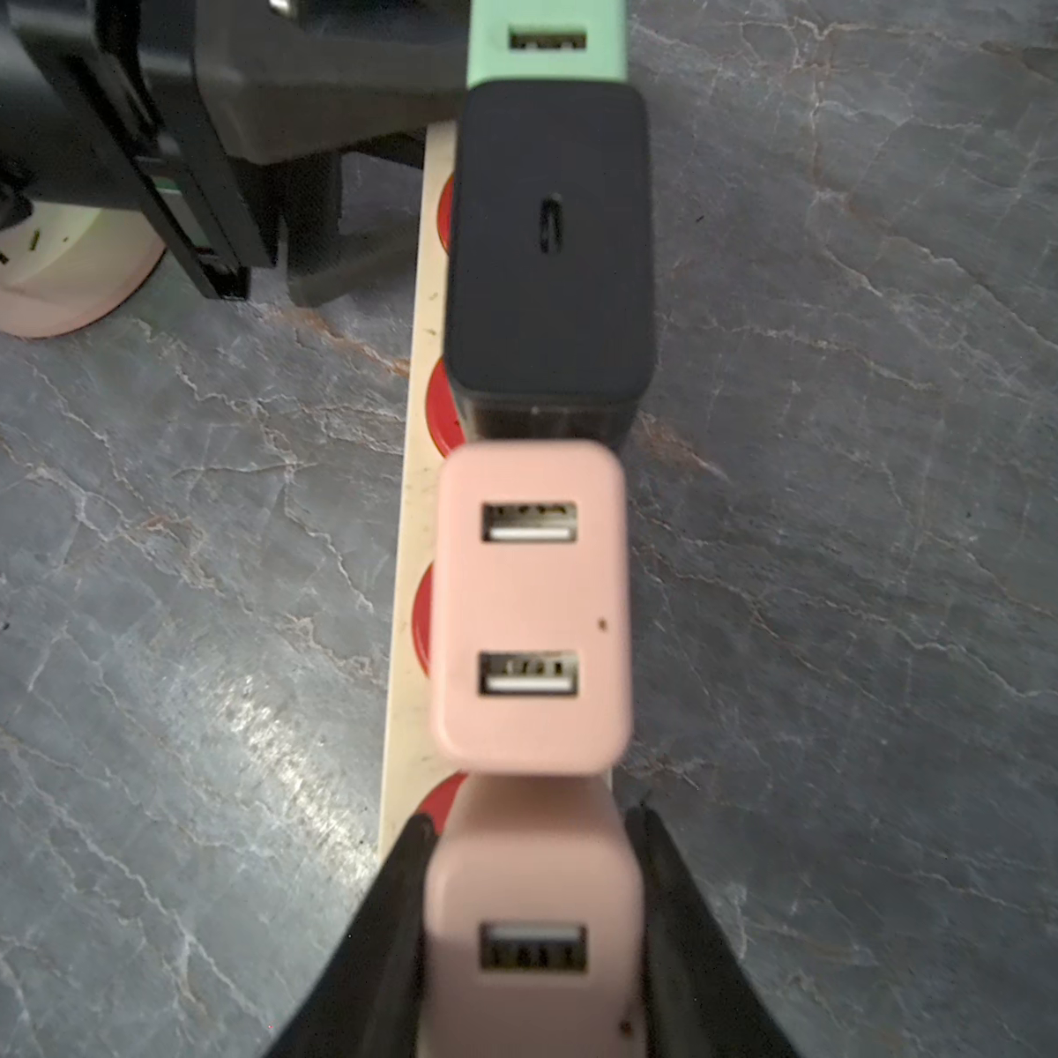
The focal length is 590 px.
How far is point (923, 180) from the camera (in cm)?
20.3
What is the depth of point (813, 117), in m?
0.213
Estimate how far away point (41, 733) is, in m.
0.199
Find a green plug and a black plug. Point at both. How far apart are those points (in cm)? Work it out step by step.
Green plug: at (543, 42), depth ≈ 9.4 cm
Black plug: at (548, 238), depth ≈ 7.9 cm
Offset in the image plane ≈ 3.6 cm
Depth offset = 9.4 − 7.9 = 1.5 cm
Total distance = √(offset in the image plane² + depth offset²) = √(3.6² + 1.5²) = 3.9 cm
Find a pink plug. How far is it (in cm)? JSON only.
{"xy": [533, 943], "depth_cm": 6.8}
